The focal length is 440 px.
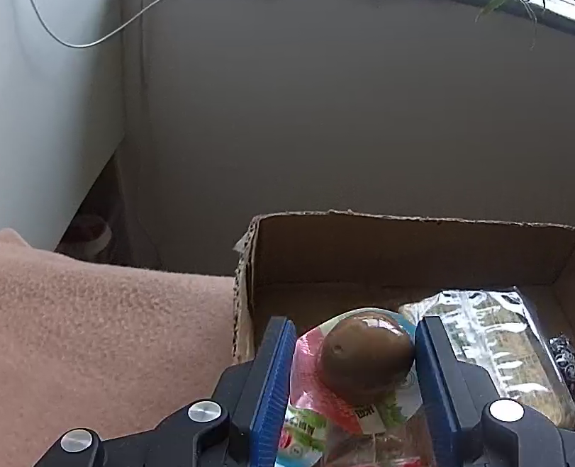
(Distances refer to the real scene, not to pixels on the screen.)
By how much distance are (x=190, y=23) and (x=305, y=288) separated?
48.1 centimetres

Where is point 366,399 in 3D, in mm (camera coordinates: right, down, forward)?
(21, 47, 114)

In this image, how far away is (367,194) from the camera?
774 millimetres

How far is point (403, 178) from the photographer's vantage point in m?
0.751

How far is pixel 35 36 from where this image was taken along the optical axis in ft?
1.203

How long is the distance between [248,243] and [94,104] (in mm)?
448

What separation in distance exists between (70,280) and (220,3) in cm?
46.2

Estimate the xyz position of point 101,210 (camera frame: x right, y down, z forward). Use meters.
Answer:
(-0.343, -0.040, 0.746)

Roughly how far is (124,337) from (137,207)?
0.589 metres

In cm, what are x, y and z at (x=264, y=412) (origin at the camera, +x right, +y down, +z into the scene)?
(-0.6, 3.5, 8.2)

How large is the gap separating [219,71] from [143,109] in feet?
0.488

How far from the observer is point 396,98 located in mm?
654

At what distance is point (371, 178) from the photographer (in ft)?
2.472

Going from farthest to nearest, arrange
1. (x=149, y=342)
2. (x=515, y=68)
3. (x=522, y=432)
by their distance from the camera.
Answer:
(x=515, y=68) > (x=149, y=342) > (x=522, y=432)

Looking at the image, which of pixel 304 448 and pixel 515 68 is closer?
pixel 304 448

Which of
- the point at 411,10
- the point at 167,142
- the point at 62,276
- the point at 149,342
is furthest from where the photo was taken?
the point at 167,142

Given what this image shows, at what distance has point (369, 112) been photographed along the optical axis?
0.672m

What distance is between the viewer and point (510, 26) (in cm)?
56.1

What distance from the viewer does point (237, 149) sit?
28.50 inches

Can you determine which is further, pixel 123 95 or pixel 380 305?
pixel 123 95

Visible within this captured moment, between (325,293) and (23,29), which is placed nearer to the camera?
(325,293)

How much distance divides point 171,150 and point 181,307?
501mm

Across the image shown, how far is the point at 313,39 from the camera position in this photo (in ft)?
1.970
